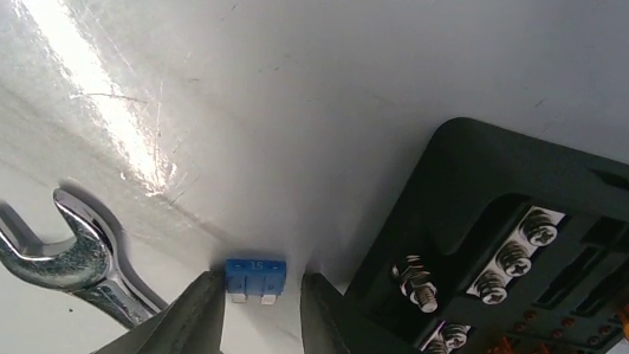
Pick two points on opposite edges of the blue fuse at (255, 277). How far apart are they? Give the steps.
Actual span ≈ 1.2 cm
Edges: (255, 259), (255, 295)
Span in the image = 295 − 259 = 36 px
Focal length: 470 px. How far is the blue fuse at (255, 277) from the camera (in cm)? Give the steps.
Distance = focal length × actual span / span in the image = 470 × 1.2 / 36 = 15.7 cm
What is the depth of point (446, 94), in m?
0.113
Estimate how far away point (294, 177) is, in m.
0.127
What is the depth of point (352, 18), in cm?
10.2
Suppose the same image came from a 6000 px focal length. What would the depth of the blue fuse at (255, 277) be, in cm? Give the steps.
Distance = focal length × actual span / span in the image = 6000 × 1.2 / 36 = 200.0 cm
